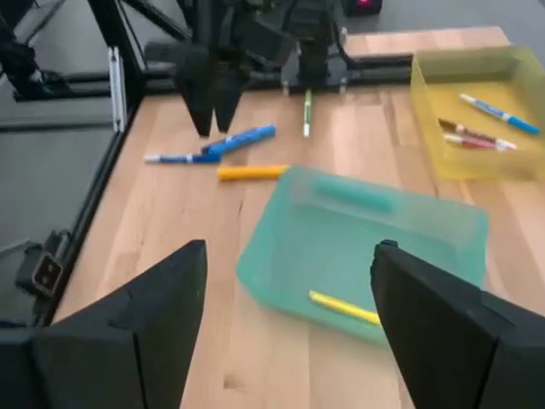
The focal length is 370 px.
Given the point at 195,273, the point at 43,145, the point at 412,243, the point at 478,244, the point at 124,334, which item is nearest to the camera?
the point at 124,334

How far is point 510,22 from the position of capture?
2.468m

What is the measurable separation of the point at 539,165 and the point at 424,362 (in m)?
0.569

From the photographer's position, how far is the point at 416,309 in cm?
8.2

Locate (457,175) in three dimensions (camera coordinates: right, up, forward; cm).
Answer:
(27.1, 4.3, 55.5)

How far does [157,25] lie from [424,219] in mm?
530

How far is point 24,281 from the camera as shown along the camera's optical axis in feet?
1.436

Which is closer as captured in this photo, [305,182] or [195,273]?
[195,273]

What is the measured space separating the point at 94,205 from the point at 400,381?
1.603 ft

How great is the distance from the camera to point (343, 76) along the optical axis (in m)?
0.702

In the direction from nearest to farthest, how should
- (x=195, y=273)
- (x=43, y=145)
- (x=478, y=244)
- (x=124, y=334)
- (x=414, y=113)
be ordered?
(x=124, y=334) < (x=195, y=273) < (x=478, y=244) < (x=414, y=113) < (x=43, y=145)

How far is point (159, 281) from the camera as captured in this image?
7.7 cm

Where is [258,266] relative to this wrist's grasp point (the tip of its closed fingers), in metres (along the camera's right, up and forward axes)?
(-0.024, -0.064, 0.379)

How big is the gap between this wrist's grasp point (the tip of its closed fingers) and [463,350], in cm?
5.2

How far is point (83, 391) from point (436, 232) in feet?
1.688

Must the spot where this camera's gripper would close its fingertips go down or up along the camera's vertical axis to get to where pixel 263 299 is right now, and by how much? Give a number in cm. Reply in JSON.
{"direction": "down", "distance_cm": 10.0}

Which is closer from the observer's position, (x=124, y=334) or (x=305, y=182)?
(x=124, y=334)

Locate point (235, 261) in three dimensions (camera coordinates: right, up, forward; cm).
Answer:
(-5.0, -7.7, 49.6)

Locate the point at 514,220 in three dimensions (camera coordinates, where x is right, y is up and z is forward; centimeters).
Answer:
(32.7, -2.2, 51.2)

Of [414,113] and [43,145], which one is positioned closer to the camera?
[414,113]

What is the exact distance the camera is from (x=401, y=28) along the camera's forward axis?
8.103ft

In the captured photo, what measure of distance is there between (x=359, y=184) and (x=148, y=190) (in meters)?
0.328

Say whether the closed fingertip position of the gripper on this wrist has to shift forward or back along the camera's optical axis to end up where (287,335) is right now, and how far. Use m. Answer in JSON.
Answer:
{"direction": "forward", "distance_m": 0.323}

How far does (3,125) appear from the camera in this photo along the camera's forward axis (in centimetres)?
205.4

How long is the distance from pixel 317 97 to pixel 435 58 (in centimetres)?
21.7

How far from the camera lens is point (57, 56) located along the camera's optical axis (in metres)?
2.432

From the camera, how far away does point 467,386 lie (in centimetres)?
6.7
